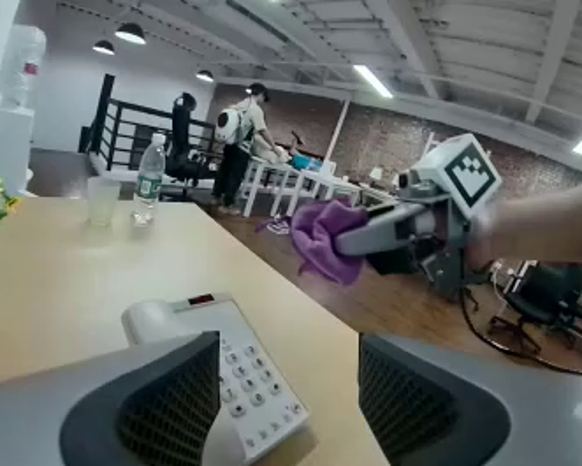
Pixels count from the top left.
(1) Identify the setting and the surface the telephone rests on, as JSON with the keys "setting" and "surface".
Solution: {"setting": "large indoor workspace with brick walls", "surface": "pale tabletop"}
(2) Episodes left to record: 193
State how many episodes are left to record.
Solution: 193 episodes
(3) Can you tell if the spot at (329, 261) is closer to the camera than the spot at (225, 352)?
Solution: Yes.
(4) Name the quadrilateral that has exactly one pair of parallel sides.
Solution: A trapezoid (trapezium)
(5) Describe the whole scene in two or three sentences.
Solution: A white desk telephone with a keypad sits on a pale tabletop, with a clear cup and a plastic water bottle further back. To the right, a robotic gripper holds a purple cloth. Behind them is a large room with brick walls, white tables, office chairs and a person wearing a backpack.
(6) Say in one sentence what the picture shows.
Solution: The picture shows a gripper's view of a table with a white telephone, a cup and a bottle, while another gripper holds a purple cloth in an open workspace.
(7) Need depth of the phone located at (234, 384) from the camera.
Solution: 0.28 m.
(8) Which of these two is further from the camera: the spot at (468, 67), the spot at (62, 95)?
Solution: The spot at (62, 95).
